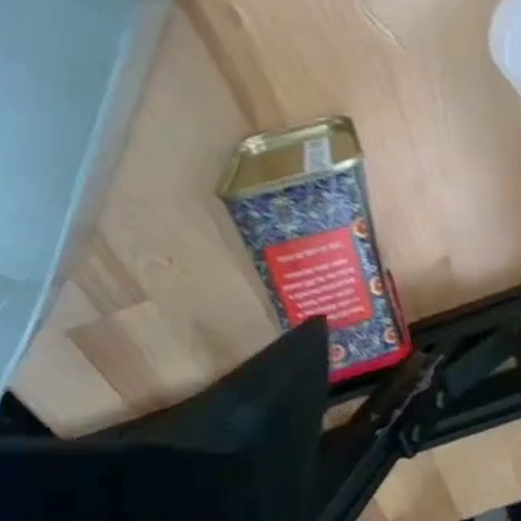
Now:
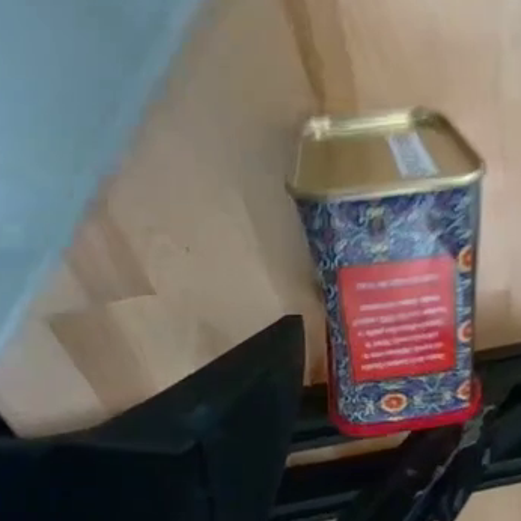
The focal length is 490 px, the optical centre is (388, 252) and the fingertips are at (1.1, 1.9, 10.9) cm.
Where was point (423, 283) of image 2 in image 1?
[331, 250]
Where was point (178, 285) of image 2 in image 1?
[167, 291]
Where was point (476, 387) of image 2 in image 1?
[403, 332]
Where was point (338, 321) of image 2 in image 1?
[273, 290]
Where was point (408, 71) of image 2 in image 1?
[320, 90]
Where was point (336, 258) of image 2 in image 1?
[259, 240]
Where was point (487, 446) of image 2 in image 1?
[439, 390]
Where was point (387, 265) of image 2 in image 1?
[299, 240]
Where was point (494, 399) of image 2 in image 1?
[444, 350]
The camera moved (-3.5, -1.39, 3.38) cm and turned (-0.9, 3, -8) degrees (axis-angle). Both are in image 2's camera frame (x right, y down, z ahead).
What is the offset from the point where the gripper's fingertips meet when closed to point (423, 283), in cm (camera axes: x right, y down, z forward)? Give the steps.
Match in image 1: (331, 250)
Lens distortion: small
With the camera's turn undone = (331, 250) rotated by (0.9, -3, 8) degrees = (306, 233)
Shift in x = 306 - 423 = -117 px
Pixels from centre = 306 - 388 = -82 px
Depth = (focal length · move right - pixels from centre · move ahead) / shift = (490 · (-3.5) - (-82) · 3.38) / (-117) = (-1715 - (-277.16)) / (-117) = -1437.84 / (-117) = 12.3 cm
Right of the camera = (x - centre x) · depth / focal length = (423 - 388) · 12.3 / 490 = 0.9 cm
Down from the camera = (y - centre y) · depth / focal length = (283 - 252) · 12.3 / 490 = 0.8 cm
From the fingertips = (right, down, depth) - fingertips = (0.9, 0.8, 12.3) - (1.1, 1.9, 10.9) = (-0.2, -1.1, 1.4) cm
Between the fingers? no
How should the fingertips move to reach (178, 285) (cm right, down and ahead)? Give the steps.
Match in image 1: (167, 291)
Lens distortion: small
With the camera's turn undone = (167, 291) rotated by (0.9, -3, 8) degrees = (133, 250)
Shift in x = 133 - 178 = -45 px
Pixels from centre = 133 - 388 = -255 px
Depth = (focal length · move right - pixels from centre · move ahead) / shift = (490 · (-3.5) - (-255) · 3.38) / (-45) = (-1715 - (-861.9)) / (-45) = -853.1 / (-45) = 19.0 cm
Right of the camera = (x - centre x) · depth / focal length = (178 - 388) · 19.0 / 490 = -8.1 cm
Down from the camera = (y - centre y) · depth / focal length = (285 - 252) · 19.0 / 490 = 1.3 cm
From the fingertips = (right, down, depth) - fingertips = (-8.1, 1.3, 19.0) - (1.1, 1.9, 10.9) = (-9.2, -0.6, 8.1) cm
Between the fingers? no
